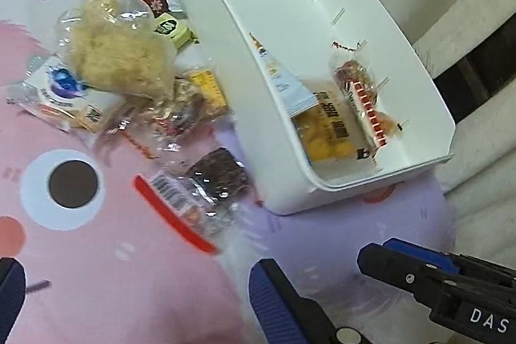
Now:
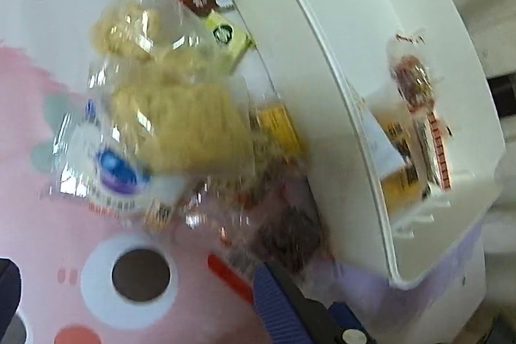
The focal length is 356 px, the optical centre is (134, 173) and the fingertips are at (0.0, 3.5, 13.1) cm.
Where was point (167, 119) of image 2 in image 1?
[103, 46]
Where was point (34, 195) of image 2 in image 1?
[3, 111]
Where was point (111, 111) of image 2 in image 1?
[67, 45]
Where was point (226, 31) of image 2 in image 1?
[172, 24]
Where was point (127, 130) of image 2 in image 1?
[74, 52]
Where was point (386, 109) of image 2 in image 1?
[314, 82]
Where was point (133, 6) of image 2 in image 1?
out of view
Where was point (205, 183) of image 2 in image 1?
[136, 111]
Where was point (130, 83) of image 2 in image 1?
[81, 26]
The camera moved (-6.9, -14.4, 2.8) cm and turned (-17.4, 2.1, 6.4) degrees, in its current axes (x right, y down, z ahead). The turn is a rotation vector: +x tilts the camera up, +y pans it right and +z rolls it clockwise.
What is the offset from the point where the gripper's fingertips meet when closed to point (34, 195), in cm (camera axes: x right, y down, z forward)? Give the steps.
Same point in image 1: (3, 111)
Lens distortion: small
Without the rotation = (3, 111) rotated by (17.4, -2.1, -6.4) degrees = (-40, 6)
Shift in y = 6 - 195 = -189 px
Pixels from centre = 6 - 173 = -167 px
Depth = (focal length * move down - pixels from centre * move ahead) / shift = (356 * (-14.4) - (-167) * 2.8) / (-189) = (-5126.4 - (-467.6)) / (-189) = -4658.8 / (-189) = 24.6 cm
Right of the camera ~ -7.2 cm
Down from the camera ~ 1.6 cm
Offset = (right, down, depth) - fingertips = (-7.2, 1.6, 24.6) - (0.0, 3.5, 13.1) = (-7.2, -1.9, 11.5) cm
Would closing now pinch that exact spot? no
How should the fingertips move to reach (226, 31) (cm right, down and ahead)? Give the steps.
Same point in image 1: (172, 24)
Lens distortion: noticeable, but triangulation still works here
Without the rotation = (172, 24) rotated by (17.4, -2.1, -6.4) degrees = (138, -130)
Shift in y = -130 - 31 = -161 px
Pixels from centre = -130 - 173 = -303 px
Depth = (focal length * move down - pixels from centre * move ahead) / shift = (356 * (-14.4) - (-303) * 2.8) / (-161) = (-5126.4 - (-848.4)) / (-161) = -4278 / (-161) = 26.6 cm
Right of the camera ~ 7.5 cm
Down from the camera ~ -11.5 cm
Offset = (right, down, depth) - fingertips = (7.5, -11.5, 26.6) - (0.0, 3.5, 13.1) = (7.5, -15.0, 13.5) cm
Would closing now pinch that exact spot? no
